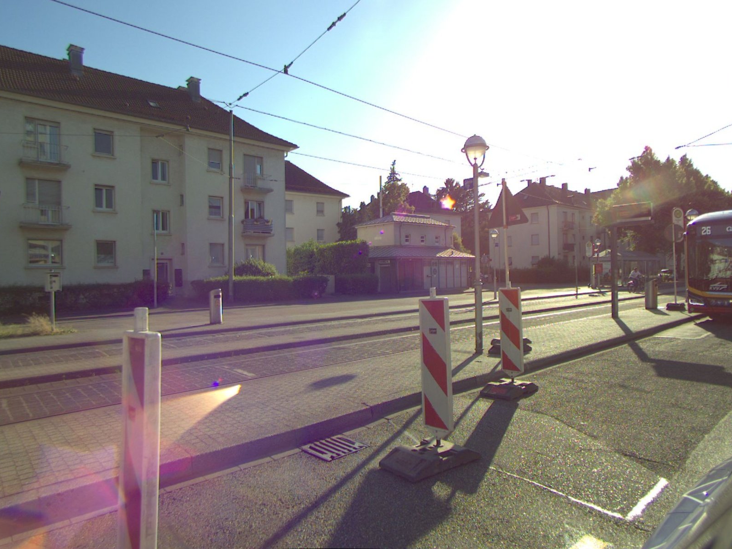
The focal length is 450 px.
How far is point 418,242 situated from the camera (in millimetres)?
38197

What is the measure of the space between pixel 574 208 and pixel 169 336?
6445 cm

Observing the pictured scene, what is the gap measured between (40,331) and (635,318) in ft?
52.6

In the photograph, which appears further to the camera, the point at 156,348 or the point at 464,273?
the point at 464,273

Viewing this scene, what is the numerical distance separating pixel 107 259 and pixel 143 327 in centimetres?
1366

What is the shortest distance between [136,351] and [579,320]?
1136cm

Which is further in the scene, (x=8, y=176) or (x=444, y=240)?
(x=444, y=240)

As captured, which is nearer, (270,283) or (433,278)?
(270,283)

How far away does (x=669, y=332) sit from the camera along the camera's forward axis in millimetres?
11287

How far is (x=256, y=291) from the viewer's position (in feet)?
81.2

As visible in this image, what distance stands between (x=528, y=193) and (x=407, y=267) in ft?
125

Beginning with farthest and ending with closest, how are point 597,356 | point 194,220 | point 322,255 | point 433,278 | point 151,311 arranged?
1. point 433,278
2. point 322,255
3. point 194,220
4. point 151,311
5. point 597,356

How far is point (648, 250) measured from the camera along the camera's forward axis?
4672cm

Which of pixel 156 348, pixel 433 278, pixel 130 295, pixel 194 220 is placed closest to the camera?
pixel 156 348

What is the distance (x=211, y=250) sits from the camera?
27.9 meters

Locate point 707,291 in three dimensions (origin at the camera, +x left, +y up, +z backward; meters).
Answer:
(-9.79, -0.45, -13.84)

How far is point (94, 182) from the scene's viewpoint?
2307cm

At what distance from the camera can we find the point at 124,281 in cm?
2405

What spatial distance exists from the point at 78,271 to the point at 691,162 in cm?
6822

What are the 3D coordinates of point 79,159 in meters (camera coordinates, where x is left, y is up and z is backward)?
(14.91, 5.77, -22.59)

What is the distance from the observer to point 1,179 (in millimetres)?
20233

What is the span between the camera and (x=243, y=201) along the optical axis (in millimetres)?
29307

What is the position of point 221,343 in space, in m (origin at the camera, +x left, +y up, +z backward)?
(3.08, -1.42, -9.46)
